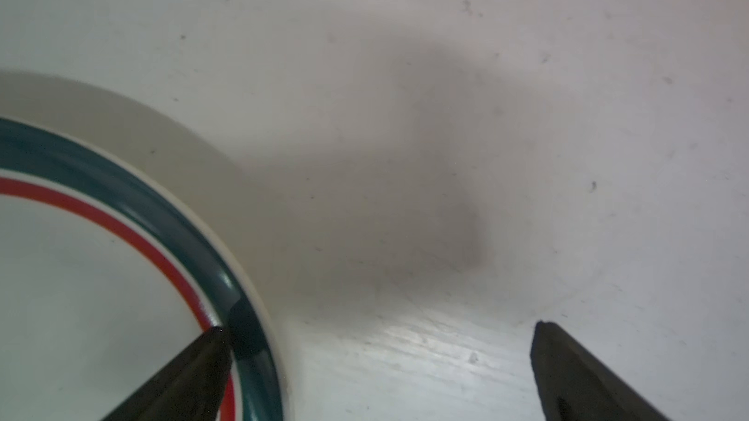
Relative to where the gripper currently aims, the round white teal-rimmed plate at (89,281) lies nine centimetres to the left and one centimetre up.
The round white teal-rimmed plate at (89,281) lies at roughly ten centimetres from the camera.
